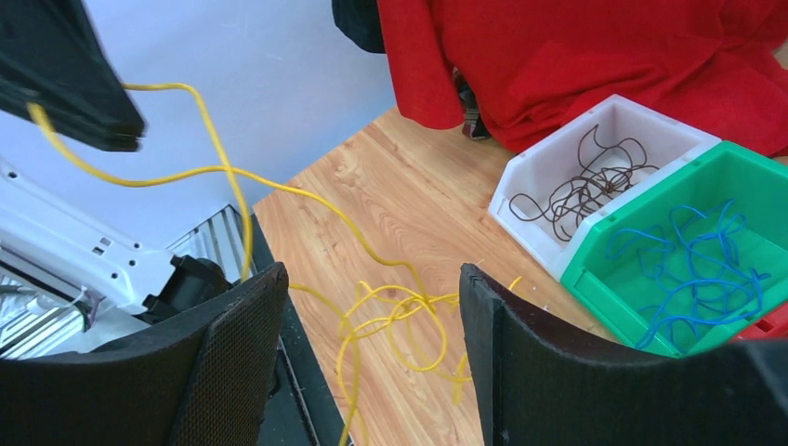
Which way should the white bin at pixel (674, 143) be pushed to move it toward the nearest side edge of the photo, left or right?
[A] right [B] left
[A] right
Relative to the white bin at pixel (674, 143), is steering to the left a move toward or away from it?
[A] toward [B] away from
[B] away from
